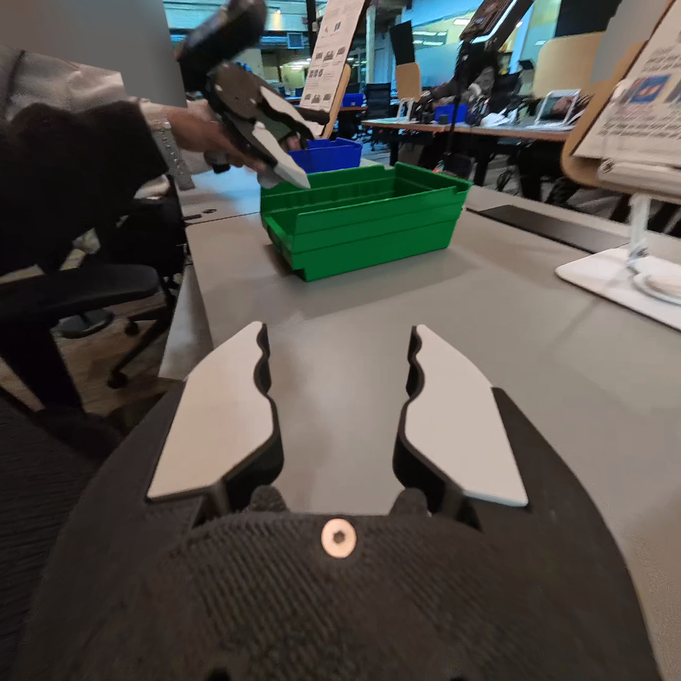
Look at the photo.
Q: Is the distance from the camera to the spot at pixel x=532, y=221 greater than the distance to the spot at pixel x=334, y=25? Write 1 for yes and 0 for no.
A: 0
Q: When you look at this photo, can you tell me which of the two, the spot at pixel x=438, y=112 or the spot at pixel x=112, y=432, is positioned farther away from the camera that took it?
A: The farther one is the spot at pixel x=438, y=112.
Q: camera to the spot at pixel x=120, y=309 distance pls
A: The spot at pixel x=120, y=309 sits about 1727 mm away.
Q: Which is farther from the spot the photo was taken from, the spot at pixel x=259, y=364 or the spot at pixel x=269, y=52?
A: The spot at pixel x=269, y=52 is the more distant one.
